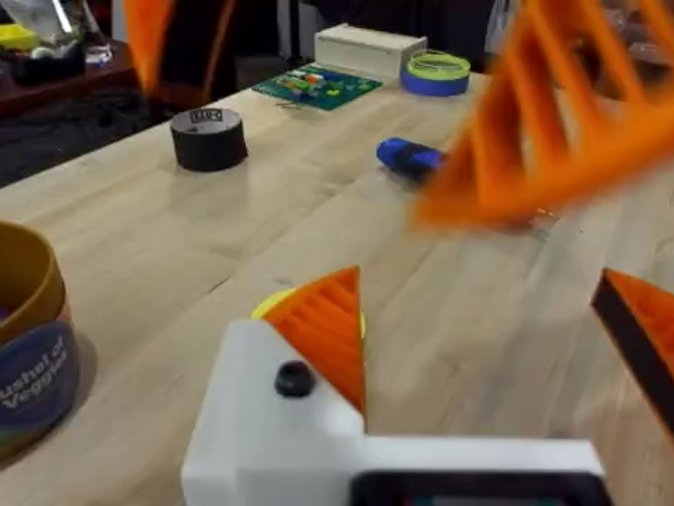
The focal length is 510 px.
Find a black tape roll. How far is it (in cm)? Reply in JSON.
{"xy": [205, 128], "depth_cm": 61.0}
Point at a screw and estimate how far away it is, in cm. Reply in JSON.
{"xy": [296, 380], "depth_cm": 10.7}
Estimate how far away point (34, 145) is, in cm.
273.6
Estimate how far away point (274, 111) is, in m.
0.784
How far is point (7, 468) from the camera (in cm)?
30.2
